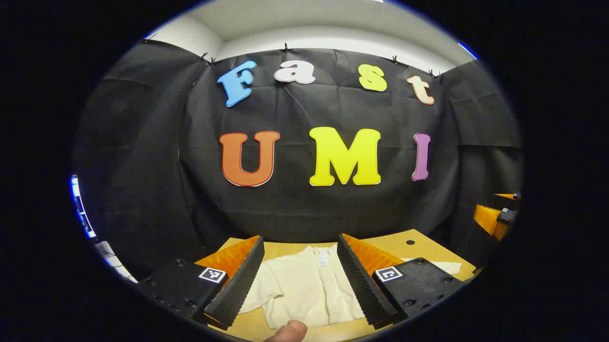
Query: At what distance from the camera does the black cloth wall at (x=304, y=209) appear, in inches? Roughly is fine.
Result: approximately 27in
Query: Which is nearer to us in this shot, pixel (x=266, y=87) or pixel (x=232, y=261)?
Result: pixel (x=232, y=261)
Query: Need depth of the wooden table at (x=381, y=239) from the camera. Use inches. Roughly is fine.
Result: approximately 26in
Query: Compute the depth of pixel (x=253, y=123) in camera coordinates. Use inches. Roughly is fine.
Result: approximately 26in
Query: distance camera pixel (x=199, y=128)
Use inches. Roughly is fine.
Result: approximately 25in
